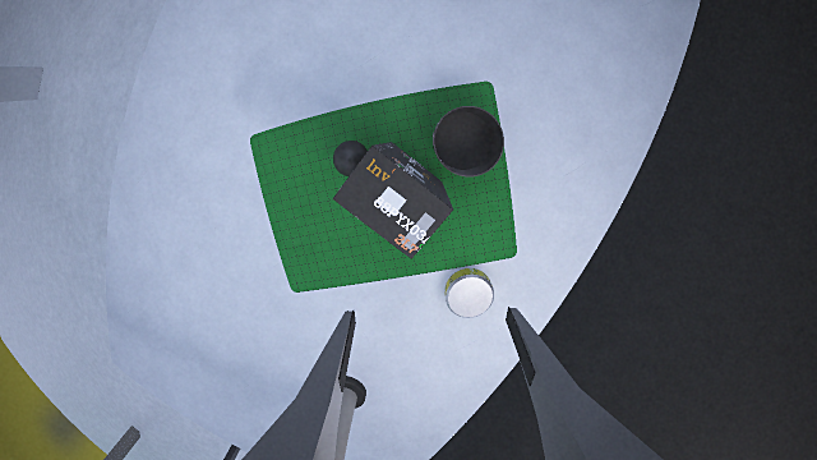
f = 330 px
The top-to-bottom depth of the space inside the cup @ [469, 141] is 72 mm.
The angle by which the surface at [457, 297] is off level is 0 deg.
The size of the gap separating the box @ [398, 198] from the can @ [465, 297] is 125 mm.
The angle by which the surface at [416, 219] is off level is 0 deg.
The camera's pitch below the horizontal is 74 deg.
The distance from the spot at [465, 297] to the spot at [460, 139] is 261 mm.
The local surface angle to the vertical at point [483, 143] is 89 deg.
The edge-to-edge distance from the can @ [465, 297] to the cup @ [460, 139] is 167 mm.
